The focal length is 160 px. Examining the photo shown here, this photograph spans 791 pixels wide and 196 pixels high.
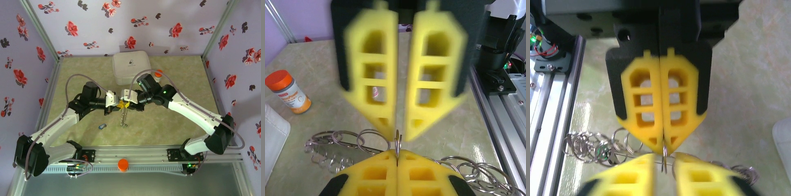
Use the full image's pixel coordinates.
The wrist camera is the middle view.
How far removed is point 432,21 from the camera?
0.194 ft

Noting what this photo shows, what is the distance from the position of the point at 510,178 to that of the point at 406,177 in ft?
0.95

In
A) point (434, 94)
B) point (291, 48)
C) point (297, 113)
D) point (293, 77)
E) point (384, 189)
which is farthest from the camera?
point (291, 48)

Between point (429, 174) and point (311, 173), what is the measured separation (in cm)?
31.9

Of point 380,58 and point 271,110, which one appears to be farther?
point 271,110

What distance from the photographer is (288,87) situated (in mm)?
361

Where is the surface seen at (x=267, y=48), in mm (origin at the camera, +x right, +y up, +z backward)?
(-519, 200, -641)

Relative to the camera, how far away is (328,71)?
53.5 centimetres

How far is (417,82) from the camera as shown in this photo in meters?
0.07

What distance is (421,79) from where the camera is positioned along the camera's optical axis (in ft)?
0.24

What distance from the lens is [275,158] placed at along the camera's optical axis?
1.083 ft

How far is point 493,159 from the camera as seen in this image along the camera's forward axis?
28.4 cm

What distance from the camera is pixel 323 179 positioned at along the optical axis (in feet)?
0.98

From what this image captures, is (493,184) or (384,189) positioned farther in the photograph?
(493,184)

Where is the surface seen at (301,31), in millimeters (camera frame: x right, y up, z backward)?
(-434, 305, -733)

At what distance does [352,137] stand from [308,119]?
139 millimetres

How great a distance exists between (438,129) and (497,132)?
116mm
